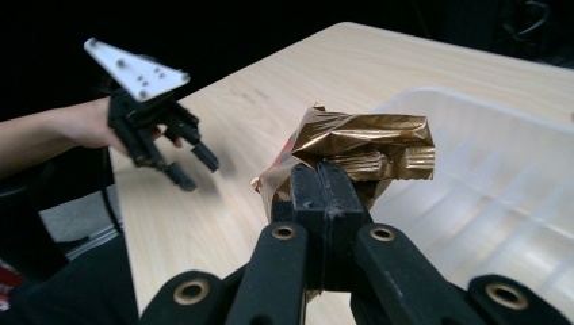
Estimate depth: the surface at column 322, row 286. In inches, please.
about 3.2 in
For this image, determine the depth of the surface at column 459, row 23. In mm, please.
about 1279 mm
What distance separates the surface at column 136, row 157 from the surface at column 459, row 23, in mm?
about 1459 mm
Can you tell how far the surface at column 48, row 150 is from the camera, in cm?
about 39.1 cm
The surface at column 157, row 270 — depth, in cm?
about 32.0 cm
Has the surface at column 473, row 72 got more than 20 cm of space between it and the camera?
yes
